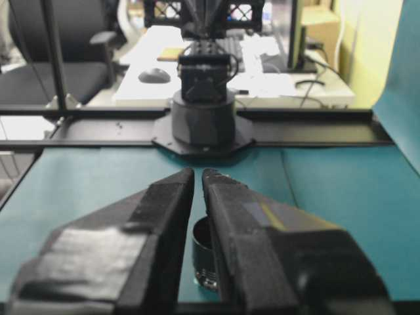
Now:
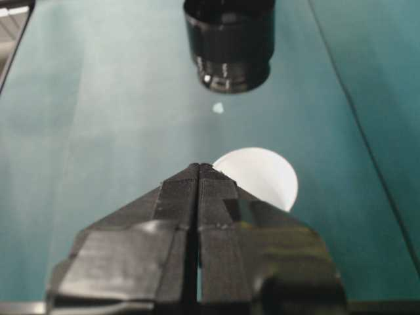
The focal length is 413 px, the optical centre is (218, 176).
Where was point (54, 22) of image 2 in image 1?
[56, 172]
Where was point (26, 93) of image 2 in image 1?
[11, 234]
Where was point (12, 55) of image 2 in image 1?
[8, 195]
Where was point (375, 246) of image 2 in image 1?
out of view
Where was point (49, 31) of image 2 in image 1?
[49, 179]
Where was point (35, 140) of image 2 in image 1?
[8, 284]
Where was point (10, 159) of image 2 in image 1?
out of view
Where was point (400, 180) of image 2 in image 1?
out of view
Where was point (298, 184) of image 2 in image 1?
out of view
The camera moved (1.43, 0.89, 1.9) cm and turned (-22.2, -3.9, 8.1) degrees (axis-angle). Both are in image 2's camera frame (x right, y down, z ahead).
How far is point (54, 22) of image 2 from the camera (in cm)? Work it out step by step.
Same point in image 1: (56, 172)
Lens distortion: small
Corrected for the turn = (56, 172) rotated by (22.2, 3.9, -8.1) degrees = (67, 29)
Disparity in x = 67 − 54 = 13 px
Pixels from centre = 67 − 218 = -151 px
Depth = (focal length × move right − pixels from centre × move ahead) ÷ disparity = (413 × 1.43 − (-151) × 1.9) ÷ 13 = (590.59 − (-286.9)) ÷ 13 = 877.49 ÷ 13 = 67.5 cm
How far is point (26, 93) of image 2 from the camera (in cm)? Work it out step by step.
Same point in image 1: (11, 234)
Lens distortion: small
Corrected for the turn = (11, 234) rotated by (22.2, 3.9, -8.1) degrees = (42, 99)
Disparity in x = 42 − 26 = 16 px
Pixels from centre = 42 − 218 = -176 px
Depth = (focal length × move right − pixels from centre × move ahead) ÷ disparity = (413 × 1.43 − (-176) × 1.9) ÷ 16 = (590.59 − (-334.4)) ÷ 16 = 924.99 ÷ 16 = 57.8 cm
